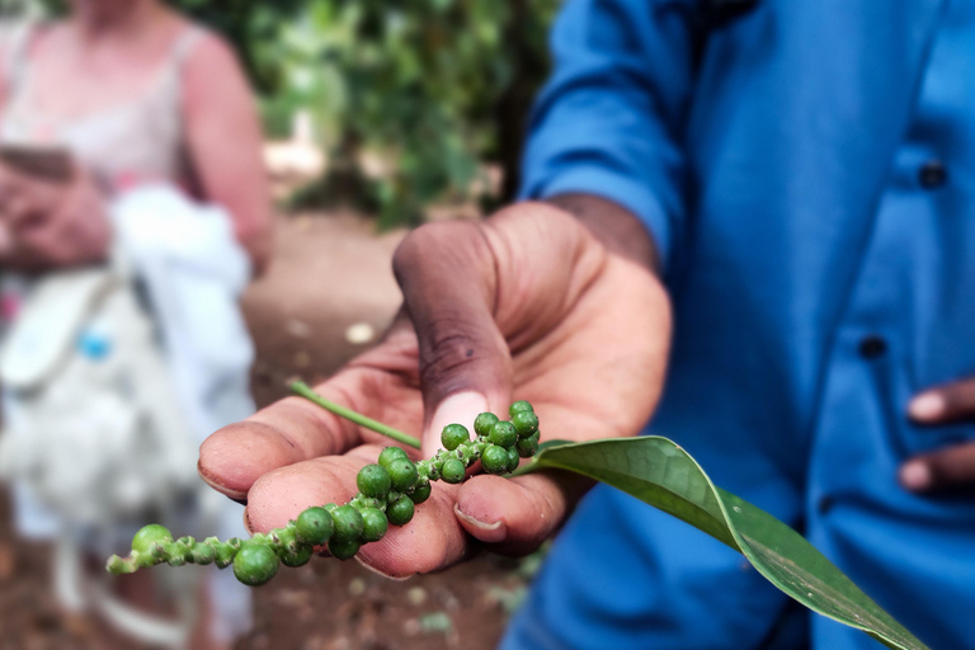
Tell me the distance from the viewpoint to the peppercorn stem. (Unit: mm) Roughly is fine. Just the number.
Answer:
310
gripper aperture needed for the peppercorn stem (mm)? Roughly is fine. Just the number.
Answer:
3
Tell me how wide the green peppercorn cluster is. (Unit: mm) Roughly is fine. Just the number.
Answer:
16
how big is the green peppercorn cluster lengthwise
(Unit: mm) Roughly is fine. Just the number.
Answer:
106
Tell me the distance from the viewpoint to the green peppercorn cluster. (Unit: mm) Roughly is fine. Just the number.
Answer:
257
